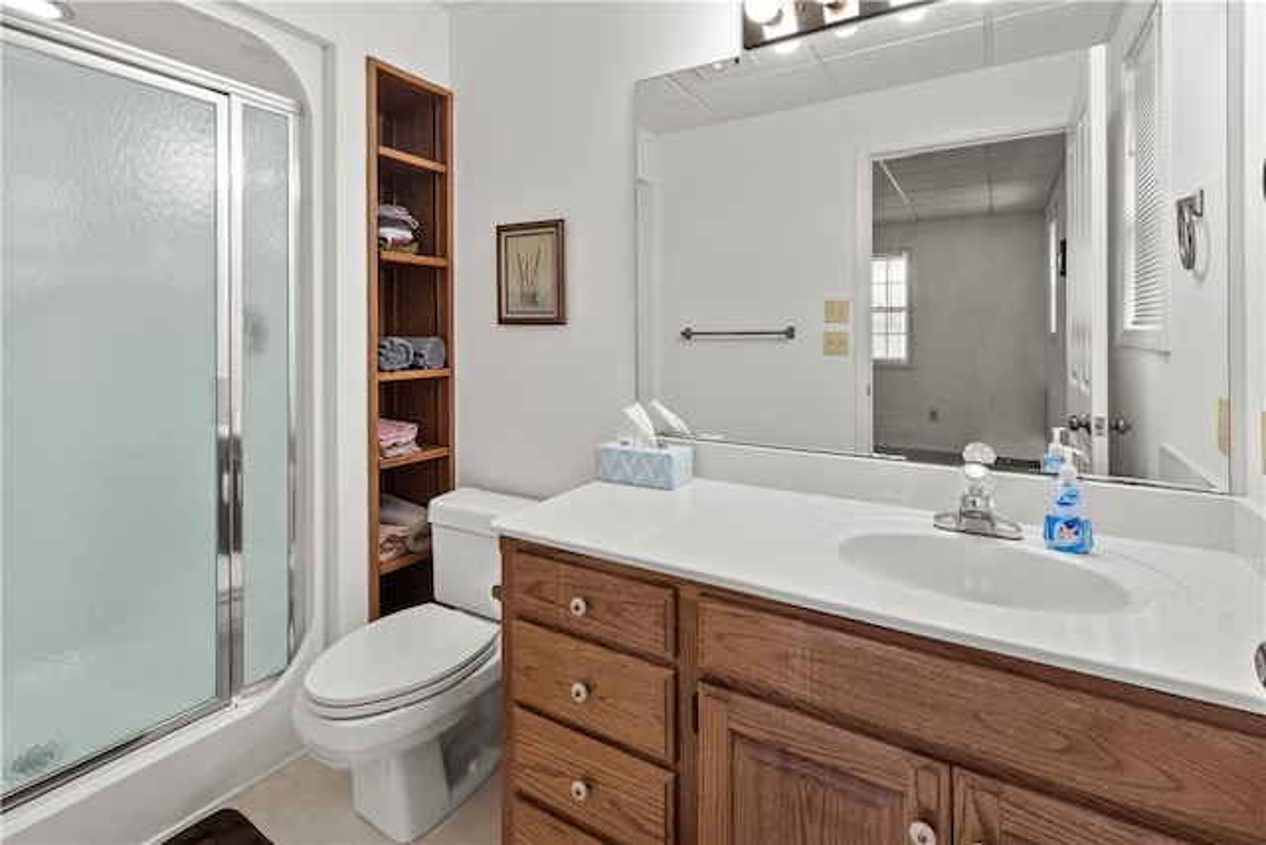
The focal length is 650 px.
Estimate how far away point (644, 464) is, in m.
1.708
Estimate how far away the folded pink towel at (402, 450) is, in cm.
221.5
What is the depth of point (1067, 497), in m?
1.183
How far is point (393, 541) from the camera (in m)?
2.184
